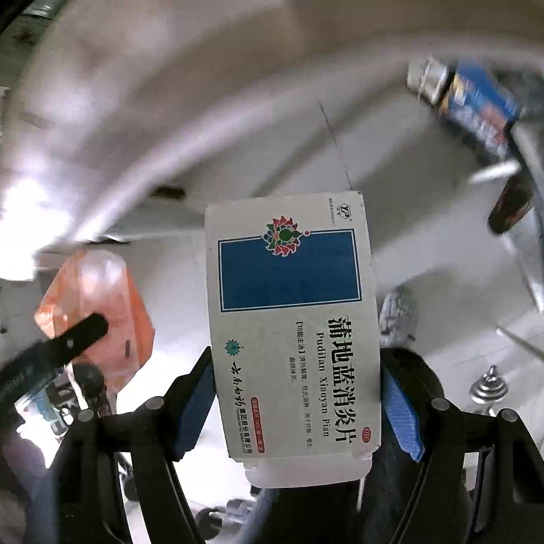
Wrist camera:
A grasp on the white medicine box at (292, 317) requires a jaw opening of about 69 millimetres.
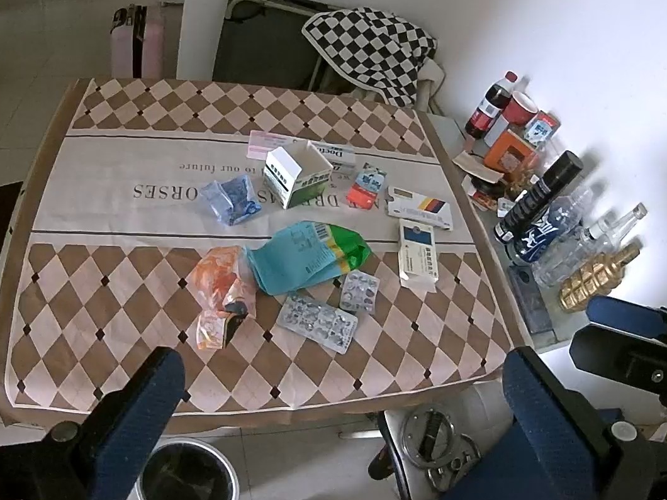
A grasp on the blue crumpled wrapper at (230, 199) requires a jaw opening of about 82 millimetres.
